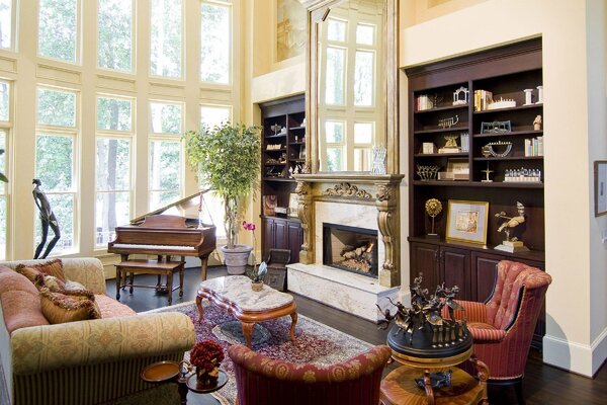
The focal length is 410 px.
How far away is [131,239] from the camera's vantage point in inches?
238

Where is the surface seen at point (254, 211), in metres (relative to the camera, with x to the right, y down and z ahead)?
(-0.95, 0.17, 7.91)

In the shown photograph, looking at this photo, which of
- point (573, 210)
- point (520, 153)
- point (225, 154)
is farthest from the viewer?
point (225, 154)

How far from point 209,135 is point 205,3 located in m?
2.77

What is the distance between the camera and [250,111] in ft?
26.4

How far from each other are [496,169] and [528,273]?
1.94 meters

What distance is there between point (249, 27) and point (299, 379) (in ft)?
25.0

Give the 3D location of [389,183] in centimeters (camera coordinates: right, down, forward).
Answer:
(106, -23, 502)

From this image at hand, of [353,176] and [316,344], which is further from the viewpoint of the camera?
[353,176]

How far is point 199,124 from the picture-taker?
7875mm

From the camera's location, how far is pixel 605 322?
12.5 ft

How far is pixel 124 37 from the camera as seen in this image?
709 cm

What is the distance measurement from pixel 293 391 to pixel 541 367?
2984 mm

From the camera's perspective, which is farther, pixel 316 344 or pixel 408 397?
pixel 316 344

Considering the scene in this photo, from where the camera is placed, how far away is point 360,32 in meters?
5.41

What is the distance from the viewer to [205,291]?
4633 mm

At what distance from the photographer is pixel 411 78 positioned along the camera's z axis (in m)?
5.14

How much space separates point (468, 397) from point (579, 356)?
5.73 ft

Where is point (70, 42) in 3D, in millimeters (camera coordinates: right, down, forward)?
(-3720, -2558, 6539)

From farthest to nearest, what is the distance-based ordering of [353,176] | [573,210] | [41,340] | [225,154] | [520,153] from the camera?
[225,154]
[353,176]
[520,153]
[573,210]
[41,340]

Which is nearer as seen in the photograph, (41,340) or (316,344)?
(41,340)

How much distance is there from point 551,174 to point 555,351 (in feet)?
5.23

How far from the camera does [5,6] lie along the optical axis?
5.90 m
